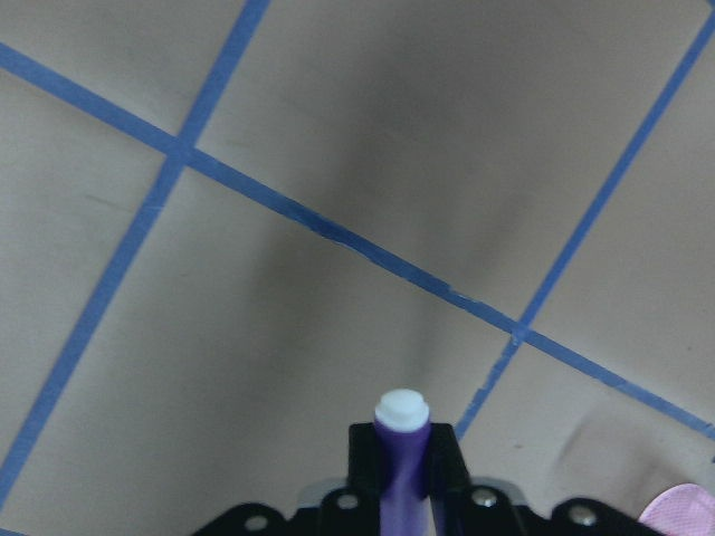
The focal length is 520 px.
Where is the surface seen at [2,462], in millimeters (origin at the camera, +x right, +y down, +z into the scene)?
(-195, 105, 281)

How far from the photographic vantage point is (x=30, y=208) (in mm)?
253

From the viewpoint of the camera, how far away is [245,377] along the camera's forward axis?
0.305 metres

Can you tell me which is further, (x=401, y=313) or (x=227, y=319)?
(x=401, y=313)

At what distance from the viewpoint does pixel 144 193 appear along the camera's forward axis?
10.43 inches

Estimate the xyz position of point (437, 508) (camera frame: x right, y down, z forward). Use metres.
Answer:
(0.019, 0.059, 0.129)

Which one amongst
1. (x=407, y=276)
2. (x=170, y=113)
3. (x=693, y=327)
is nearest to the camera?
(x=170, y=113)

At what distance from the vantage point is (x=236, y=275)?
0.288 metres

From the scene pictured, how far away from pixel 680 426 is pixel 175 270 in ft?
1.306

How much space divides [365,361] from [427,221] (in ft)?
0.309

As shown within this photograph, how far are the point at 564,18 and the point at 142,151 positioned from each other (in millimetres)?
246

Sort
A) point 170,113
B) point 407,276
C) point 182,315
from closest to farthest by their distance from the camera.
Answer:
point 170,113
point 182,315
point 407,276

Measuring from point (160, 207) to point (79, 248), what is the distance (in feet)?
0.147

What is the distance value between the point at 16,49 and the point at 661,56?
0.358m

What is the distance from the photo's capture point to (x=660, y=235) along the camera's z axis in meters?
0.358

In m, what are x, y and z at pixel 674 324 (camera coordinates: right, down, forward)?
(0.232, 0.040, 0.382)

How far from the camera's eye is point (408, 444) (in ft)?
0.456

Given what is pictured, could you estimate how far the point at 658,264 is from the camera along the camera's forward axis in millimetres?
364

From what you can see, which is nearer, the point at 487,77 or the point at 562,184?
the point at 487,77

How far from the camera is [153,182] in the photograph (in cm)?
26.5

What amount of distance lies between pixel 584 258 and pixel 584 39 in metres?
0.136

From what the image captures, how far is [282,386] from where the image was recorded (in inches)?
12.31
